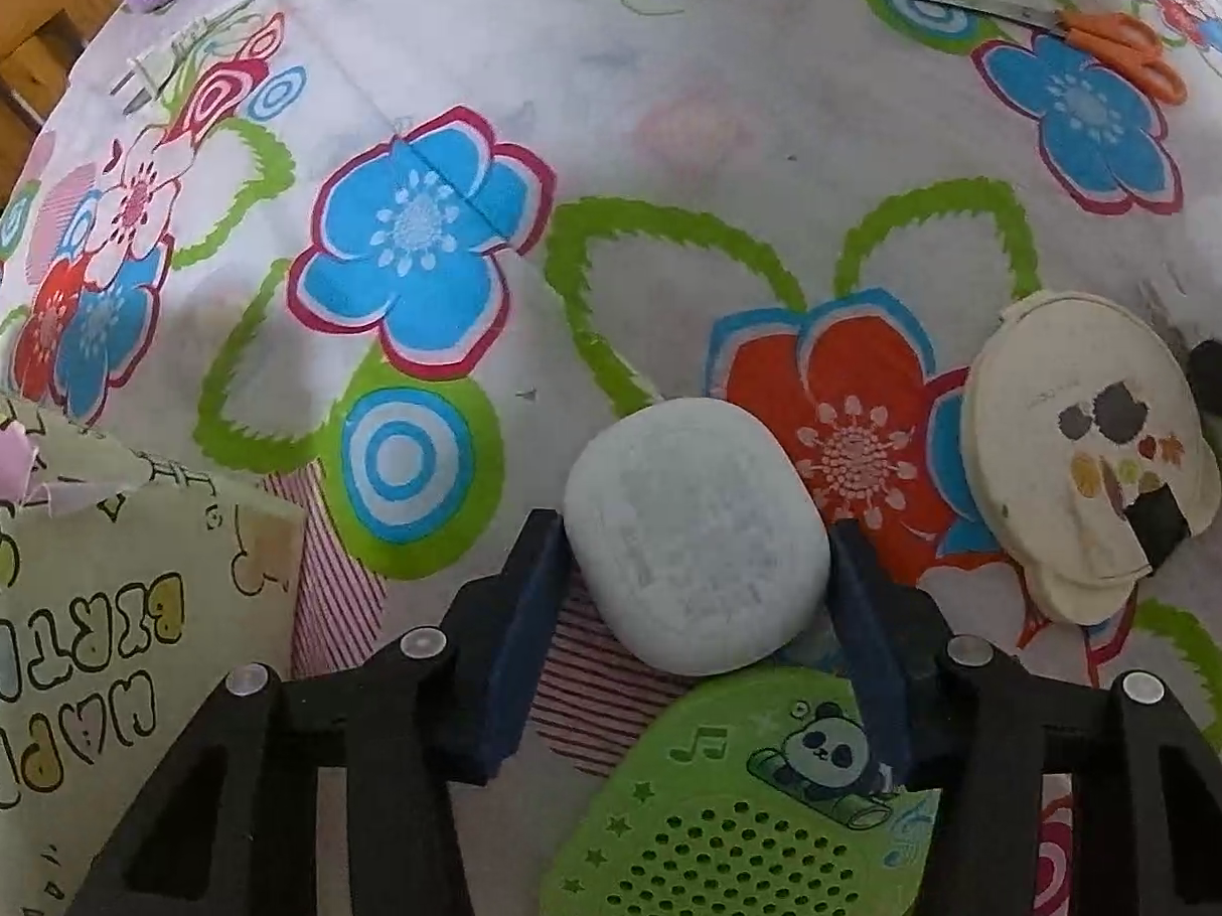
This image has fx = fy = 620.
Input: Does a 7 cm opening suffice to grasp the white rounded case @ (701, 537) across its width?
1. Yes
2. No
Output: 1. Yes
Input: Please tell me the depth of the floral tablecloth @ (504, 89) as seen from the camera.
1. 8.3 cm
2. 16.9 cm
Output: 2. 16.9 cm
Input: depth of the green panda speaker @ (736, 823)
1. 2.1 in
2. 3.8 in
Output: 2. 3.8 in
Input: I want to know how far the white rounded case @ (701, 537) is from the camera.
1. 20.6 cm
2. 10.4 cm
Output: 2. 10.4 cm
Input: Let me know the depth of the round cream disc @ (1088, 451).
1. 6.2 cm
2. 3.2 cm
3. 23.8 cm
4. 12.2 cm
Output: 4. 12.2 cm
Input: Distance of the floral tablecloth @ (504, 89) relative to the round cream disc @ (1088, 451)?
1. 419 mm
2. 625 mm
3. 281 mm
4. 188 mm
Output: 4. 188 mm
